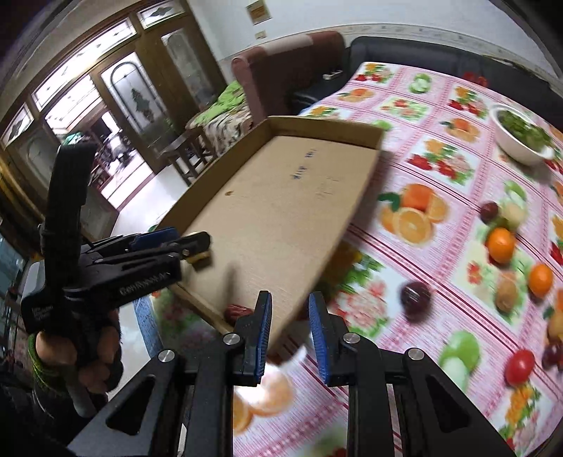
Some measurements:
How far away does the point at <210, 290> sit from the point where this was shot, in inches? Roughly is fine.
8 in.
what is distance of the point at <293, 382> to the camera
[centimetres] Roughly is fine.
15 cm.
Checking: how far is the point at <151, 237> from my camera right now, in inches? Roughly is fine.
7 in.
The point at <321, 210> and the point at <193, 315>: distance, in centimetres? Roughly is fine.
18 cm.
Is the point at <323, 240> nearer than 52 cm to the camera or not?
Yes.
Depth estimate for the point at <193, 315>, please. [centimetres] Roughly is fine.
20 cm.
